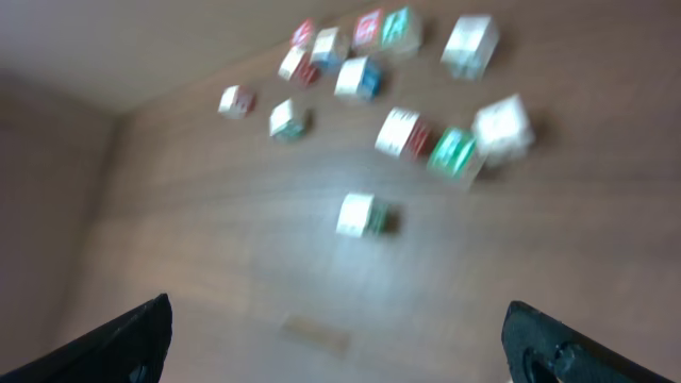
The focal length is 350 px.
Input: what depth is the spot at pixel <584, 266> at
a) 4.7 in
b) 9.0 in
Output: b)
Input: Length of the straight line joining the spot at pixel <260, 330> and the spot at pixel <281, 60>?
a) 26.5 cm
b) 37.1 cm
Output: b)
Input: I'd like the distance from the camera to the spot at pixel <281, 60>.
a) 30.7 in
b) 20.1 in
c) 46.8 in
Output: b)
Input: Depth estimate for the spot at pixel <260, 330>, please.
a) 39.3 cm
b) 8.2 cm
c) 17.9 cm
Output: a)
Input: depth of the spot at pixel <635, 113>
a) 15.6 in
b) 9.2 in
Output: b)
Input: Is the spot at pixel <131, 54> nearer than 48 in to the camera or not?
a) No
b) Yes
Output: b)
